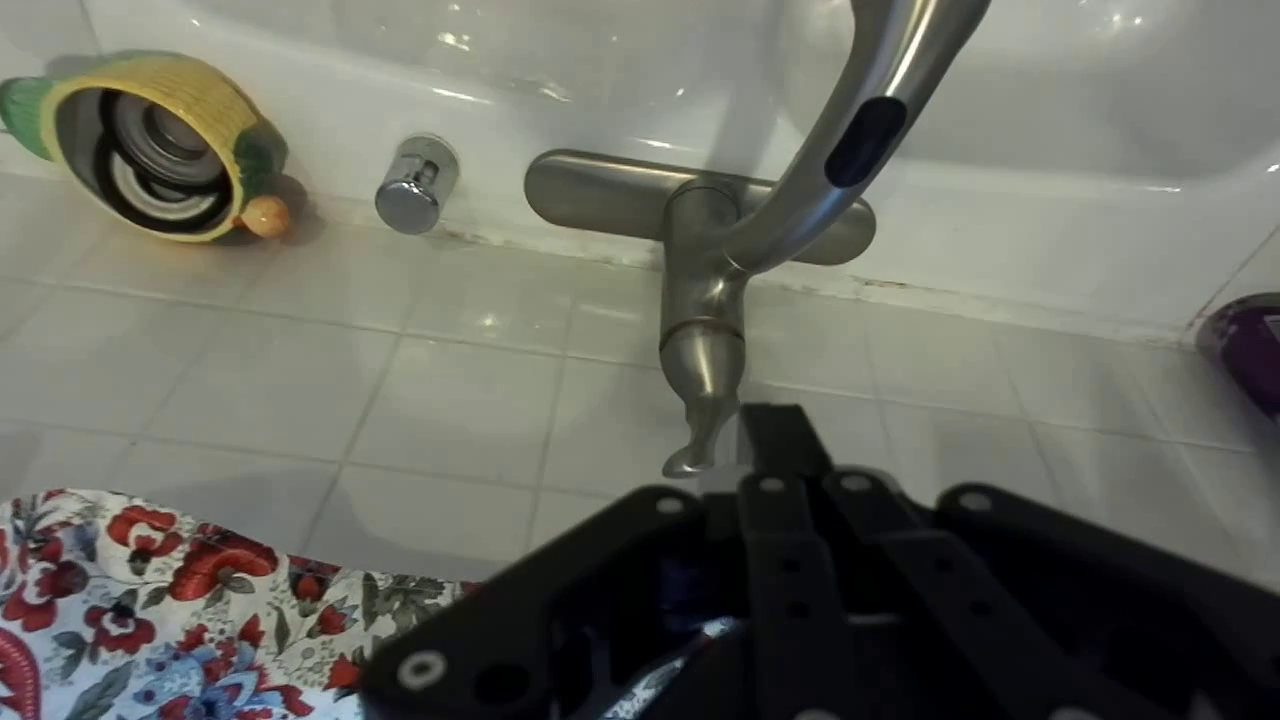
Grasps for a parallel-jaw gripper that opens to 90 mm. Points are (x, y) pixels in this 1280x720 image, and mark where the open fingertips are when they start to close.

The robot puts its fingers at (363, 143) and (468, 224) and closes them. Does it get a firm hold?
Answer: Yes

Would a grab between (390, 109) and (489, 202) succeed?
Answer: No

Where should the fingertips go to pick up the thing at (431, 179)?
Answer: [[374, 160], [459, 209]]

